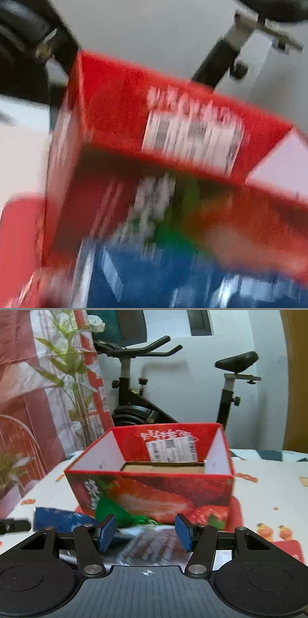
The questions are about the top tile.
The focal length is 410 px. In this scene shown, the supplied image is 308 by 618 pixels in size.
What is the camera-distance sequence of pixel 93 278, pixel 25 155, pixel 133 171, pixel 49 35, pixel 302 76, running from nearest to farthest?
pixel 93 278
pixel 133 171
pixel 25 155
pixel 49 35
pixel 302 76

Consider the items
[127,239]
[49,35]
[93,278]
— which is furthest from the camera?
[49,35]

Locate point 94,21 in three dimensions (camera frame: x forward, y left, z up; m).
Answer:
(1.222, 0.169, 0.415)

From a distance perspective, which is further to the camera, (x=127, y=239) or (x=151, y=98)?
(x=151, y=98)

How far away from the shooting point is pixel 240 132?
0.532m

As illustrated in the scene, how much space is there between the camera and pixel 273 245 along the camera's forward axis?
33.6cm

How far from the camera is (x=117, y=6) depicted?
1211mm

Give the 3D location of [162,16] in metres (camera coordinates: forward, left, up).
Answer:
(1.245, -0.038, 0.433)

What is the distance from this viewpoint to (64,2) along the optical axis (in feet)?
3.871

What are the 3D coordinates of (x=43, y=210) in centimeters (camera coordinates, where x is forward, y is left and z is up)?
(38.6, 10.7, -5.4)

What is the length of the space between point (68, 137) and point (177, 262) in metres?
0.177

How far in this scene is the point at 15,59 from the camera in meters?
0.945

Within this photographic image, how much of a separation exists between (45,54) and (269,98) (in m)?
0.701

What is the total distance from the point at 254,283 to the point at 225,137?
0.354 metres

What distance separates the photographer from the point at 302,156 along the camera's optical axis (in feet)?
1.653

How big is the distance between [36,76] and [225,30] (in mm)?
643

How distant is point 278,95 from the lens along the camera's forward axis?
1228mm

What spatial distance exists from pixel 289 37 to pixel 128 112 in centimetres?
72.7

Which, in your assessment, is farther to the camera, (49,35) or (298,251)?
(49,35)

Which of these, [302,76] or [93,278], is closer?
[93,278]

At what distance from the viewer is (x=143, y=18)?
1239 mm

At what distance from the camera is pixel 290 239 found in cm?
33.5

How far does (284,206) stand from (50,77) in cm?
83.8
